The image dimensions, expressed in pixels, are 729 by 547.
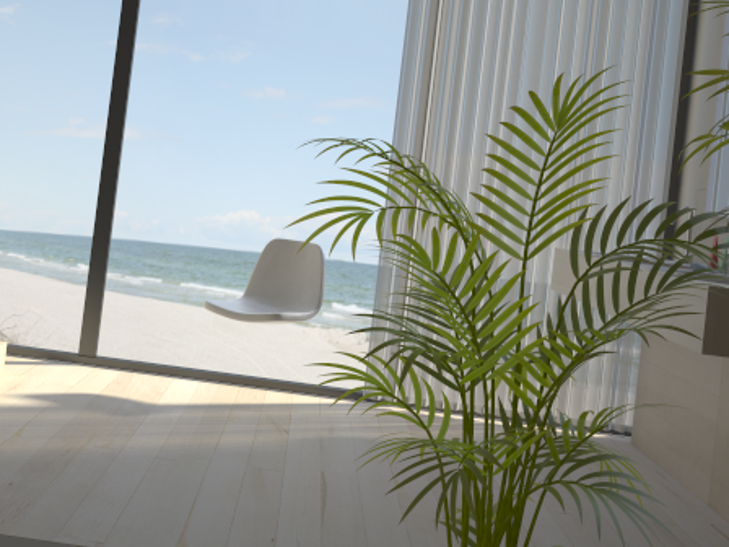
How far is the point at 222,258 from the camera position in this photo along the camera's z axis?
54.6 feet

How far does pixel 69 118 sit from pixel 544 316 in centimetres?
1093

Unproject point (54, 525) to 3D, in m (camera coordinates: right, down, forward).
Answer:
(-0.77, 0.62, 3.59)

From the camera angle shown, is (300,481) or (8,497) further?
(300,481)

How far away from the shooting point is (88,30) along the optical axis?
16210mm

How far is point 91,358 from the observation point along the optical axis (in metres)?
6.39

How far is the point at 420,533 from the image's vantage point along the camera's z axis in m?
4.09

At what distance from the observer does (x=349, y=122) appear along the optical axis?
54.4 feet

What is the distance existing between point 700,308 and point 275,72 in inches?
513

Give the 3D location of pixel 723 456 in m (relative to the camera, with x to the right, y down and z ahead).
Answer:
(1.17, 0.59, 4.98)

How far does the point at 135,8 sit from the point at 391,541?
3.22 m

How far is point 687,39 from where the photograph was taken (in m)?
6.39

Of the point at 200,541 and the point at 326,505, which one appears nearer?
the point at 200,541

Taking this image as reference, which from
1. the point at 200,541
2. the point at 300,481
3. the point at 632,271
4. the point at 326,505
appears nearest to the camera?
the point at 632,271

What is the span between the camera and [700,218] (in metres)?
2.73

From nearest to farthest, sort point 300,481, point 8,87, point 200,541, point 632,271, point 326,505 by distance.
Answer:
point 632,271 < point 200,541 < point 326,505 < point 300,481 < point 8,87

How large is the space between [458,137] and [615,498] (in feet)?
12.5

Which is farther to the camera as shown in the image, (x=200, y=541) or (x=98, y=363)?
(x=98, y=363)

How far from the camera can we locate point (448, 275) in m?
6.33

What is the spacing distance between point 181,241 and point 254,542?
13060 millimetres

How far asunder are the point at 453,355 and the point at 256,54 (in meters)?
14.4

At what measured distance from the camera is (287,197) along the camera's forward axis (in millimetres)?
16641

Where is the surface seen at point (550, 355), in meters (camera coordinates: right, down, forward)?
(0.32, 0.14, 2.55)
